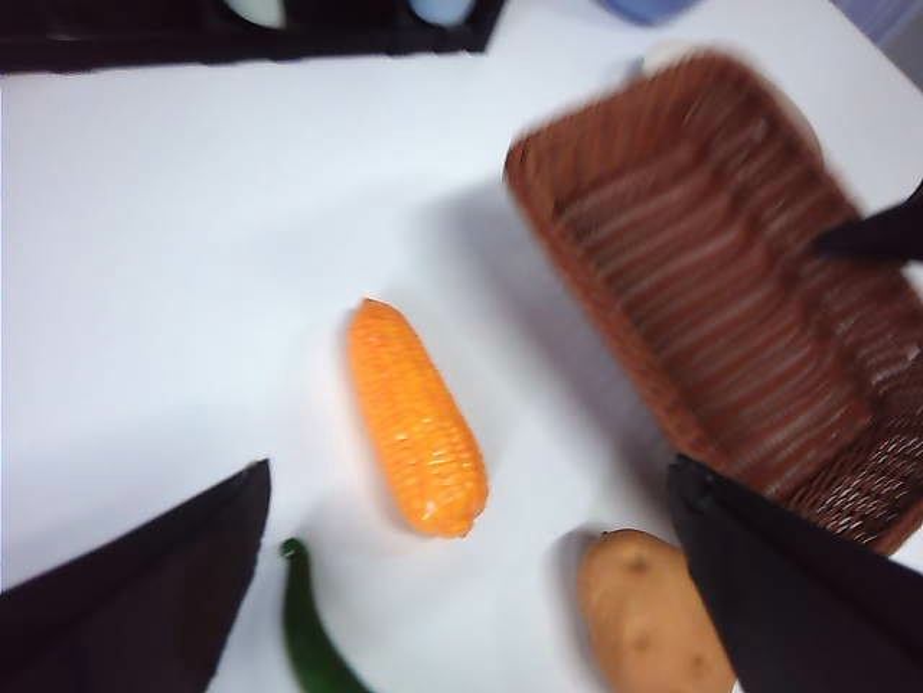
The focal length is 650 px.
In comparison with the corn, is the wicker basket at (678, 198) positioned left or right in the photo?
right
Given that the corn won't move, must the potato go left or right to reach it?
left
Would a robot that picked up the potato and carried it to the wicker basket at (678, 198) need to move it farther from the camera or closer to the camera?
farther
